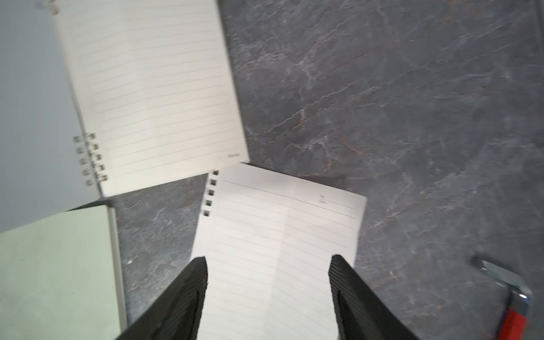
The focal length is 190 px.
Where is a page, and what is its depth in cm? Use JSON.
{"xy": [146, 50], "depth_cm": 19.7}
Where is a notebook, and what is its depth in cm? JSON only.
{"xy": [276, 222], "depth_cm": 18.4}
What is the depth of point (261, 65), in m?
0.192
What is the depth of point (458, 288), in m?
0.176
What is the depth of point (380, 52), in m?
0.188
